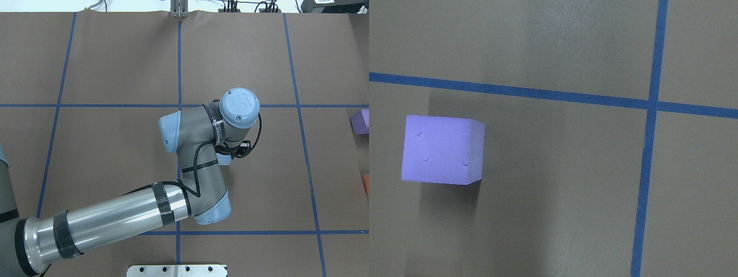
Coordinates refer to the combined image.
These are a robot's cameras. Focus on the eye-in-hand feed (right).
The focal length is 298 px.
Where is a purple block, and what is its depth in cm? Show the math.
Pixel: (443, 148)
Edge pixels: (441, 183), (445, 117)
Size in the image = √((445 - 441)² + (183 - 117)²) = 66 px
Actual size ≈ 6.1 cm
Depth = focal length · actual size / size in the image = 298 · 6.1 / 66 = 27.5 cm
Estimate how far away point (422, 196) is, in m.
0.33
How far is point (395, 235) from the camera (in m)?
0.33
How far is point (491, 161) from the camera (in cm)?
33.0
